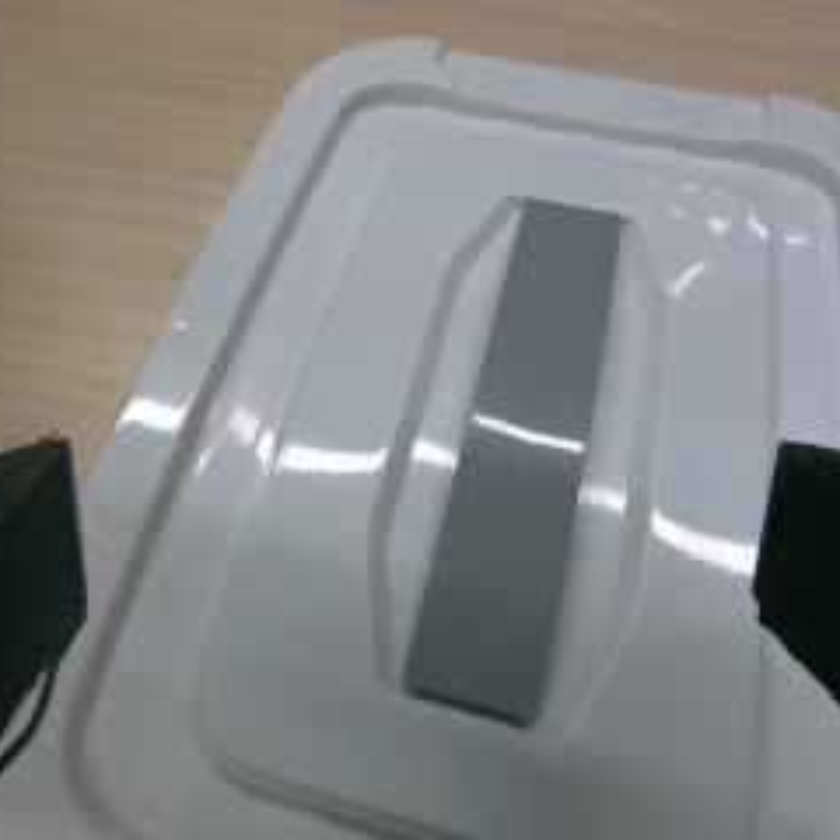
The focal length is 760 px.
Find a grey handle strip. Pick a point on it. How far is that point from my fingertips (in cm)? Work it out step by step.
Where the fingertips would meet: pixel (412, 463), depth ~ 11.2 cm
Grey handle strip: pixel (495, 586), depth ~ 14.3 cm
Ahead = object depth - fingertip depth = 14.3 - 11.2 = 3.1 cm
Right of the fingertips ~ 1.8 cm
Down from the fingertips ~ 2.5 cm
Distance = sqrt(ahead**2 + right**2 + down**2) = sqrt(3.1**2 + 1.8**2 + 2.5**2) = 4.4 cm
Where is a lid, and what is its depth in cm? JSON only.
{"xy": [558, 285], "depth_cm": 18.0}
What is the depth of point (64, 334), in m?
0.190
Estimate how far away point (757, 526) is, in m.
0.152
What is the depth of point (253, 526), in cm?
15.3
